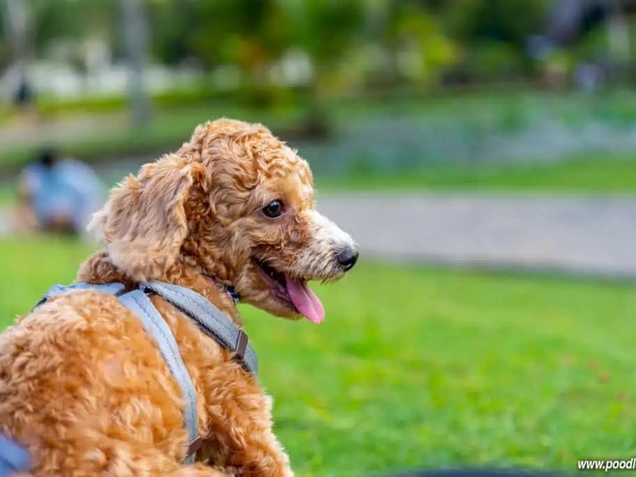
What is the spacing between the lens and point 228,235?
269 centimetres

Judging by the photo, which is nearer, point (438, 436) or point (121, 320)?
point (121, 320)

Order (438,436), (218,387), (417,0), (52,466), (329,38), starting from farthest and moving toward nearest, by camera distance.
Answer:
(417,0)
(329,38)
(438,436)
(218,387)
(52,466)

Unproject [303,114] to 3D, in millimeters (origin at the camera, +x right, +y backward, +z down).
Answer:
(-511, -32216, -4328)

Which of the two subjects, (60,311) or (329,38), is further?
(329,38)

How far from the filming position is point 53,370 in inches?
85.6

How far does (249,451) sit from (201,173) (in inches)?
31.0

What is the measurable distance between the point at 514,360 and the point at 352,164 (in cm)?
1984

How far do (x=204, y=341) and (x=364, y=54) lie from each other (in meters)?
28.0

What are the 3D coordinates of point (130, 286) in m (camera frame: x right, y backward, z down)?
(-0.52, -2.54, 0.13)

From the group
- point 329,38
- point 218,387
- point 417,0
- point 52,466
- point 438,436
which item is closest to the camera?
point 52,466

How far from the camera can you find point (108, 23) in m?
40.6

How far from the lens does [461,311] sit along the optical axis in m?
9.89

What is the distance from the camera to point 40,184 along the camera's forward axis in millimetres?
14405

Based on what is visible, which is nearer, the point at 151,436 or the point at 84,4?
the point at 151,436

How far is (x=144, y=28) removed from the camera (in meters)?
35.9

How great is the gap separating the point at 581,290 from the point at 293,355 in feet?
19.8

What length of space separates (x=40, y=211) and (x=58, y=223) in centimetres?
36

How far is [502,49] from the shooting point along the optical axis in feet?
117

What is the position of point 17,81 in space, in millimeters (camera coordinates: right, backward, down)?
(-11713, -36028, -6129)

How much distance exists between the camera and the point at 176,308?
2.51 meters

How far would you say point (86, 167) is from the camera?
27.9 m

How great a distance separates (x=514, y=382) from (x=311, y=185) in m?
4.06
